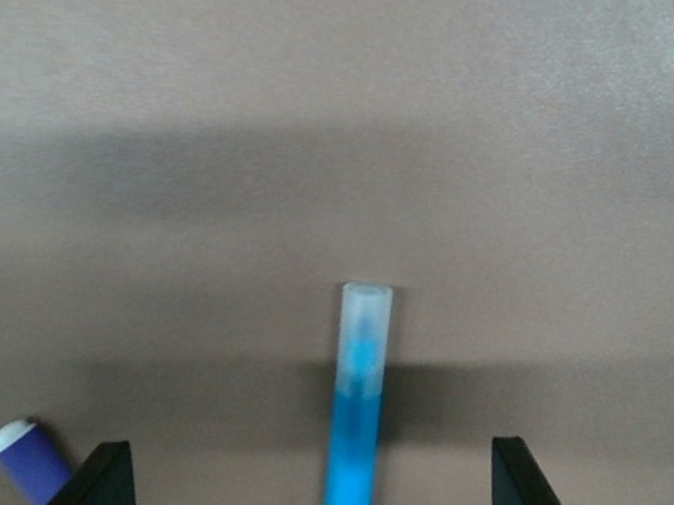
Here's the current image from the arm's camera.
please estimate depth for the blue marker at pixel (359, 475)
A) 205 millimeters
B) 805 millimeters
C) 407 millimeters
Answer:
A) 205 millimeters
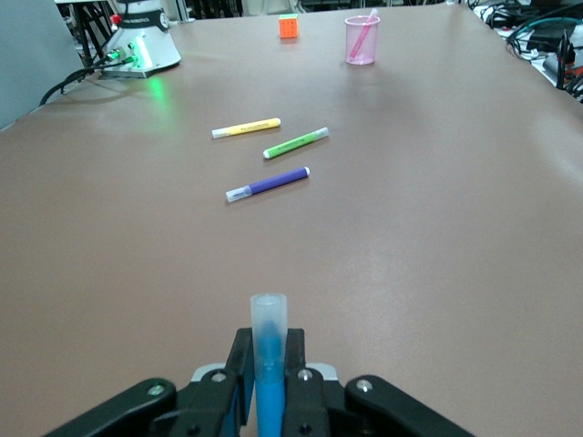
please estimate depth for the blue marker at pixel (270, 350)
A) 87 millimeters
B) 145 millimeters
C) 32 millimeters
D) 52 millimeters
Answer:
B) 145 millimeters
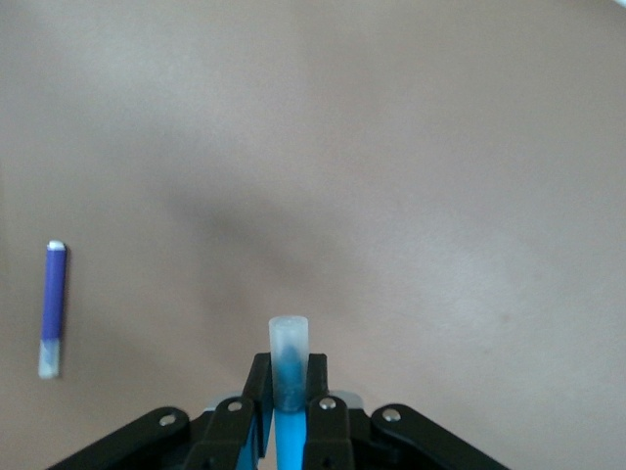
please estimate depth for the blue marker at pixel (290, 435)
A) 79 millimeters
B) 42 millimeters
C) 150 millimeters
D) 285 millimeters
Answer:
C) 150 millimeters
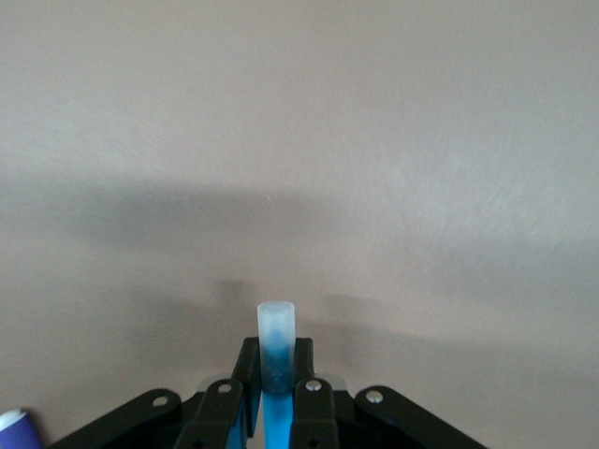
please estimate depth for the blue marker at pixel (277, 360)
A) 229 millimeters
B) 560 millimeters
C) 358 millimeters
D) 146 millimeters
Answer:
D) 146 millimeters
